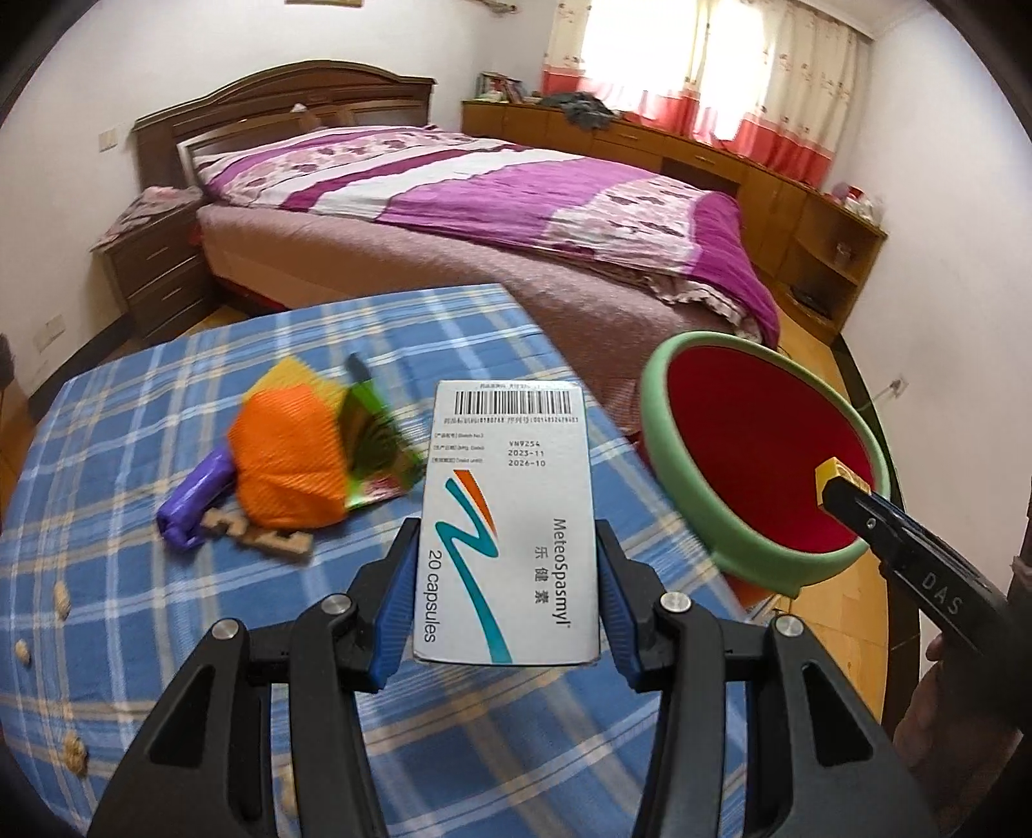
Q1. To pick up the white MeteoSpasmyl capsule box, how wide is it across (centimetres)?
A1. 4.8cm

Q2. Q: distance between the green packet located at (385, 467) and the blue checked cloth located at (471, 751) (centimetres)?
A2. 16.2cm

